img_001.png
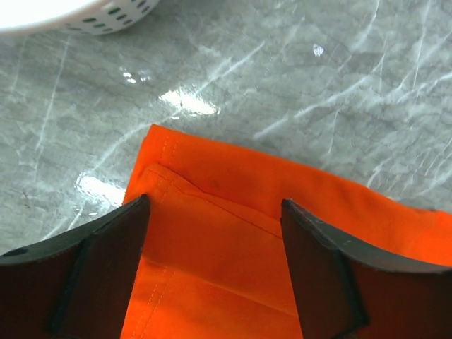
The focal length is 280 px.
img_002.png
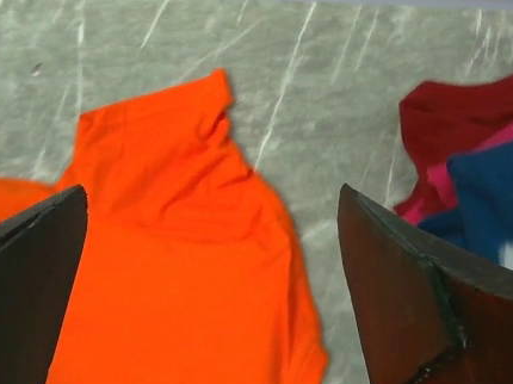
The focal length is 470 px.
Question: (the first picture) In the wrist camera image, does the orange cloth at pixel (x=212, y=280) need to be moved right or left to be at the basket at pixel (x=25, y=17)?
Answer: Left

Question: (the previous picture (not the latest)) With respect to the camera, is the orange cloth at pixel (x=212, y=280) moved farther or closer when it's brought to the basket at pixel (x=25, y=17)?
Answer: Closer

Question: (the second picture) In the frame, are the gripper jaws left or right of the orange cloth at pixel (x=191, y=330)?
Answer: Right

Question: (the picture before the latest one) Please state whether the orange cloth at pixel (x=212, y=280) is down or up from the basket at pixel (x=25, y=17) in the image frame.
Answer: Down

